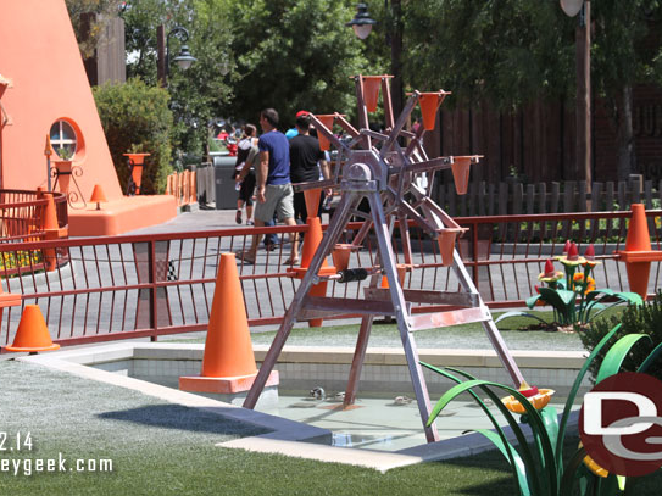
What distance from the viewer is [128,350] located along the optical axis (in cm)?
1062

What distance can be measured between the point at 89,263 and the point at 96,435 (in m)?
13.1

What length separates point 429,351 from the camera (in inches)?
387

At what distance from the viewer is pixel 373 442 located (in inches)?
328

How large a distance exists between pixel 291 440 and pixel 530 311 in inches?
246

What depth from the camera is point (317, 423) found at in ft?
29.3

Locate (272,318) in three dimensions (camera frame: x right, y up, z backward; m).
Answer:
(-0.53, -0.64, -12.16)

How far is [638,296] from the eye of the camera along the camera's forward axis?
36.8ft

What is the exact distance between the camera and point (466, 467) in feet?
21.0

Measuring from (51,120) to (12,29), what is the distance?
193 centimetres

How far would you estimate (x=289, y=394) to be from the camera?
10.0 m

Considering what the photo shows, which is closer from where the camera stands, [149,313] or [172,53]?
[149,313]

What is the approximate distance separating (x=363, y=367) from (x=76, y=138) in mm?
18779

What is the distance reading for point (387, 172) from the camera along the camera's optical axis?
26.6 ft

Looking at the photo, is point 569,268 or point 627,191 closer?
point 569,268

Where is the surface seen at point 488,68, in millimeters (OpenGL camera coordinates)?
(3086, 3516, -26484)

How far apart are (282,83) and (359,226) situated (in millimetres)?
40486

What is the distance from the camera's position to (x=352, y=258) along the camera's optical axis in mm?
18846

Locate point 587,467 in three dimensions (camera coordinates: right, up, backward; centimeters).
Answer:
(100, -86, -528)

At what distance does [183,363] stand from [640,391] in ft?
17.8

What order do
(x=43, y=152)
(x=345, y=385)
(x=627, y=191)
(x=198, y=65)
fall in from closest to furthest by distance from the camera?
1. (x=345, y=385)
2. (x=627, y=191)
3. (x=43, y=152)
4. (x=198, y=65)

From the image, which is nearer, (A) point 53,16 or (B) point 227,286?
(B) point 227,286

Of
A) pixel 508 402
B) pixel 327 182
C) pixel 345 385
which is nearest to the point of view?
pixel 508 402
